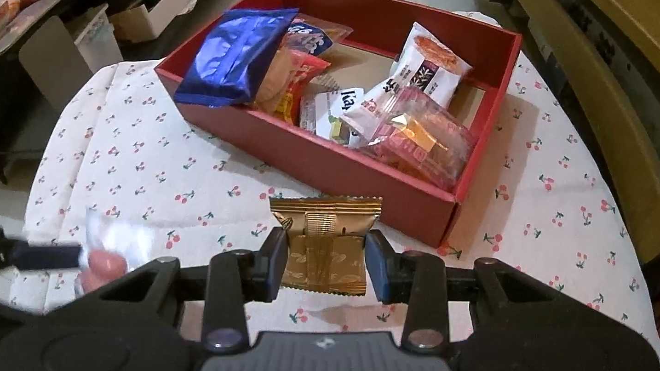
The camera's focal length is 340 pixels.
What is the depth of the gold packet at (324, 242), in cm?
15.2
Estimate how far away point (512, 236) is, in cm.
22.5
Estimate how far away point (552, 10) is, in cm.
35.1
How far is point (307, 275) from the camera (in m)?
0.143
